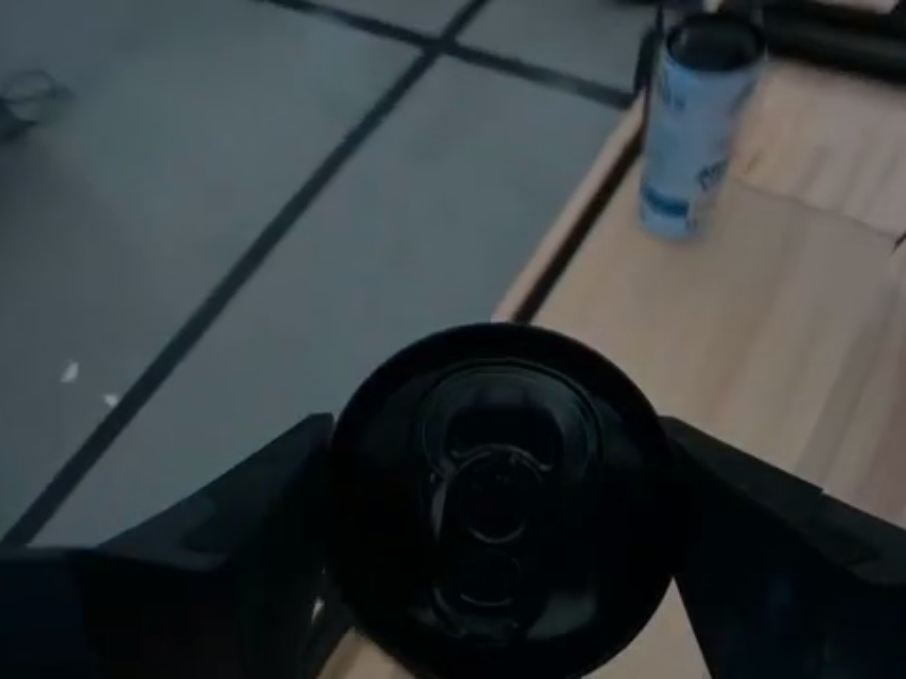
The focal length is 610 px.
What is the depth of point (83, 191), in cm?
196.3
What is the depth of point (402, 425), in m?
0.092
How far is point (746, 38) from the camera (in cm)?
33.3
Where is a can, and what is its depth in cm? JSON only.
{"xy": [712, 49], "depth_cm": 33.4}
